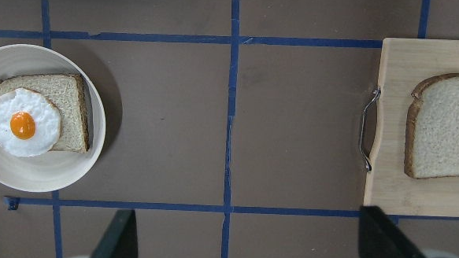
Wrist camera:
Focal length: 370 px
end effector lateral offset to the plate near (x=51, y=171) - Left 9.5 inches.
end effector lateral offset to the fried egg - Left 10.1 inches.
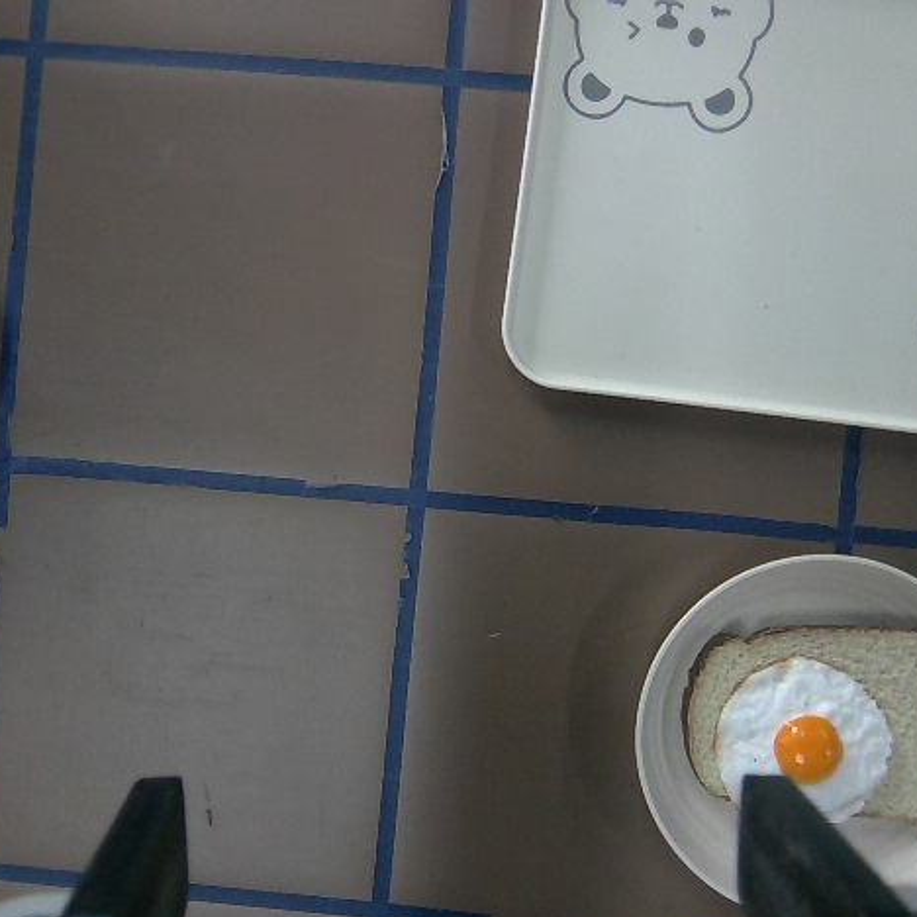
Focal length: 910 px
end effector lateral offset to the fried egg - Right 8.1 inches.
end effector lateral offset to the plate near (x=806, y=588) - Right 8.5 inches.
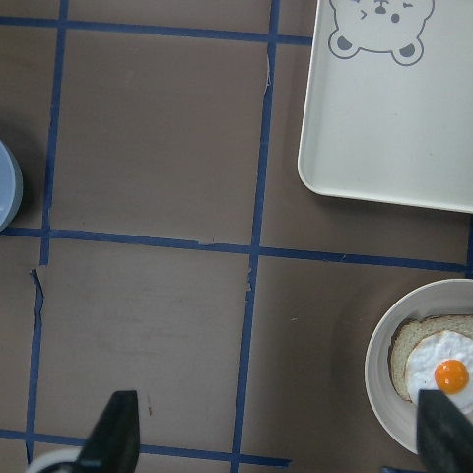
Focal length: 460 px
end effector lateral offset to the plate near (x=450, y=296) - Right 8.5 inches.
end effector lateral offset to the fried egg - Right 8.1 inches.
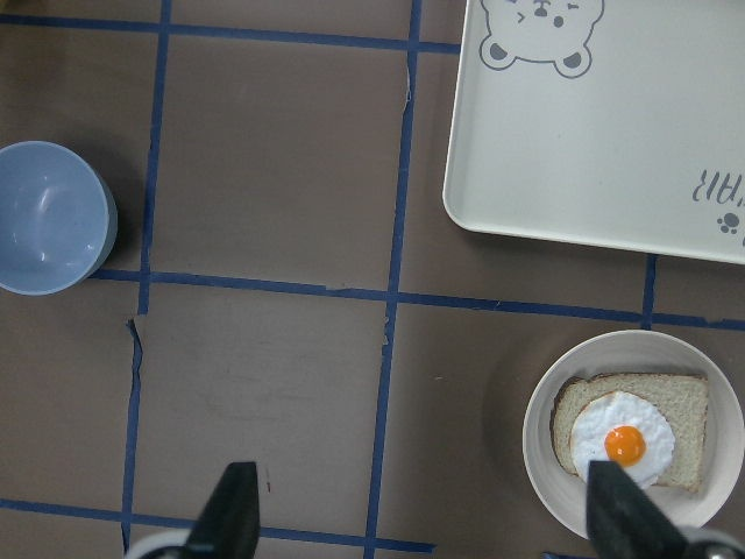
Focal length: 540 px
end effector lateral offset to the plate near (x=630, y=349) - Right 8.6 inches.
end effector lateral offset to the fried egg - Right 8.1 inches.
